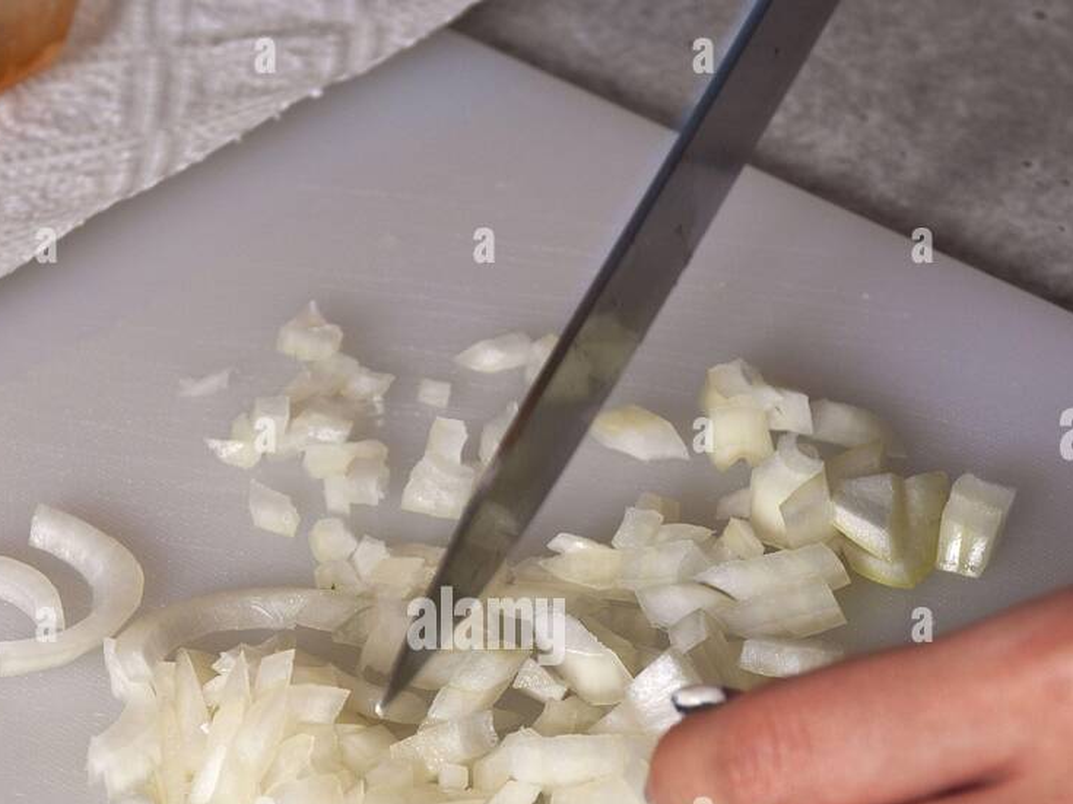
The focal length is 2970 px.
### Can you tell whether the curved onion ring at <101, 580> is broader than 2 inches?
Nope

